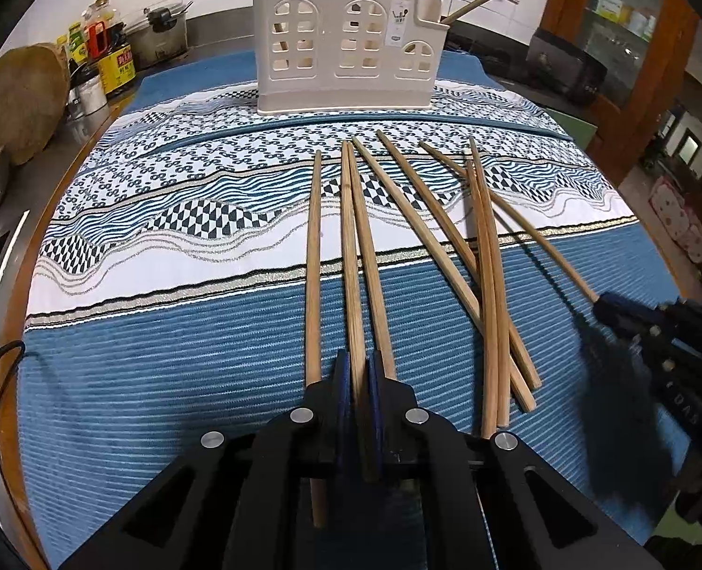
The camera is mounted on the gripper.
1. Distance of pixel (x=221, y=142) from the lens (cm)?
21.7 cm
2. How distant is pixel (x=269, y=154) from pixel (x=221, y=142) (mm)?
54 mm
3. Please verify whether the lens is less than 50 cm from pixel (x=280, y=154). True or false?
true
